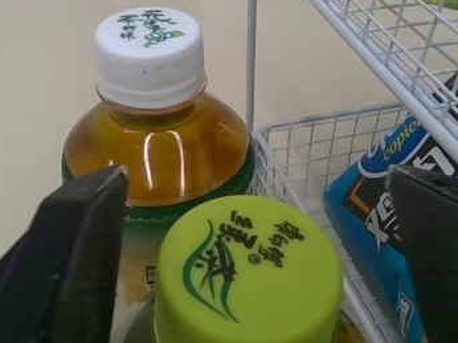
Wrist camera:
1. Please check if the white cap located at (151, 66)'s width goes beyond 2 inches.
no
